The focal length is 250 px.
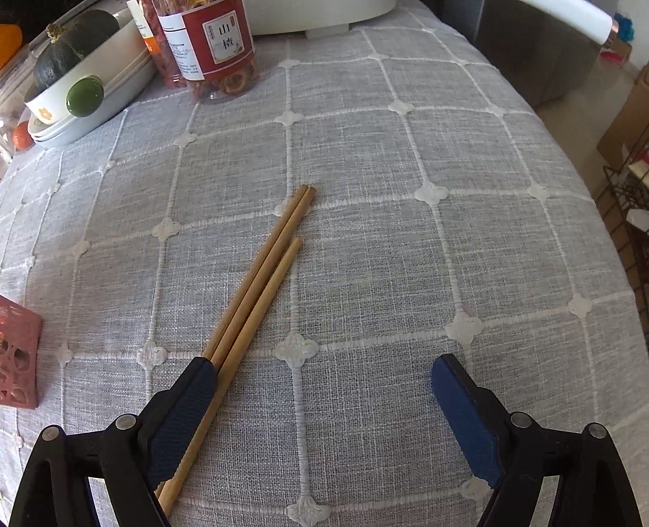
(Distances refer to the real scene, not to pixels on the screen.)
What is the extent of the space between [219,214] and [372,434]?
0.128 metres

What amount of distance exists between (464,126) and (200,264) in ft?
0.583

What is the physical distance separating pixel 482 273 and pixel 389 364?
6.1 cm

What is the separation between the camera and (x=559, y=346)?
0.108 m

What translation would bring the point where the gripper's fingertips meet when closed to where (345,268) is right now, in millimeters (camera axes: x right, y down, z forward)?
(7, -38, 2)

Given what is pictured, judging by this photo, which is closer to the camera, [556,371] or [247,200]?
[556,371]

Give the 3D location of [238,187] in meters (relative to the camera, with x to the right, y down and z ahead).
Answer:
(-0.048, -0.047, 0.154)

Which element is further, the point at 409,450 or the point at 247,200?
the point at 247,200

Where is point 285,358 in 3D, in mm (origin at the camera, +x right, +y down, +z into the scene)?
(-16, 35, 118)

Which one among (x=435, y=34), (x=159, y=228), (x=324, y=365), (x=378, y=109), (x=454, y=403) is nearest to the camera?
(x=454, y=403)

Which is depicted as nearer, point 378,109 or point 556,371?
point 556,371

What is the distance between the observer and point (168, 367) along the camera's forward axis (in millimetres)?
119

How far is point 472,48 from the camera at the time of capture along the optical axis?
0.675ft

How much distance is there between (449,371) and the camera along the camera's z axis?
94 mm

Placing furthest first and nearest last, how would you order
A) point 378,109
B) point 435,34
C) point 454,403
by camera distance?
point 435,34
point 378,109
point 454,403

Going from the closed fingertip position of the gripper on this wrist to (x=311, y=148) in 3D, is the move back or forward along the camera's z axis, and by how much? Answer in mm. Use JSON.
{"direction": "forward", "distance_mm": 31}

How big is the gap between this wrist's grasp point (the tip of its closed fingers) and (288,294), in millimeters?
32

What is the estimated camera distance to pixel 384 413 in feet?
0.353

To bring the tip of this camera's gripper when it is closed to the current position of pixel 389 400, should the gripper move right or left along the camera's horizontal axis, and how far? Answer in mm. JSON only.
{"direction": "right", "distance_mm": 24}

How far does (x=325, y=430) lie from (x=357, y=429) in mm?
13

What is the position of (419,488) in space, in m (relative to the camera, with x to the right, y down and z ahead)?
(0.038, 0.088, 0.093)

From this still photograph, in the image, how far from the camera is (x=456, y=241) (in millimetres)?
133

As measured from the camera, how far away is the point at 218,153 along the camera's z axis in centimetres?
16.5

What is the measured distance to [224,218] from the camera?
146 millimetres

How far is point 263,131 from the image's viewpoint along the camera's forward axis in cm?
16.8

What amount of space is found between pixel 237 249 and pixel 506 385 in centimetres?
14.0

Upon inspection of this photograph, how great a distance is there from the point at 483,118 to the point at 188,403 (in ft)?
0.745
